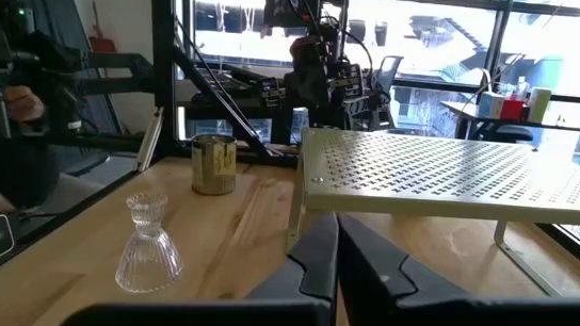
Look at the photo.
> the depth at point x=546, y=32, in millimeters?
3223 millimeters.
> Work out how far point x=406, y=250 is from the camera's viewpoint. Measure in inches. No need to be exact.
19 inches.
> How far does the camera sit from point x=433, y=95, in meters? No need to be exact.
3.50 meters.
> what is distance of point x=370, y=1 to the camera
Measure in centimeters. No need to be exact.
335 centimeters.
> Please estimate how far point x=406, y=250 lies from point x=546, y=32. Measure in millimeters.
3875 millimeters.
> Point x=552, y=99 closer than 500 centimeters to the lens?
Yes.
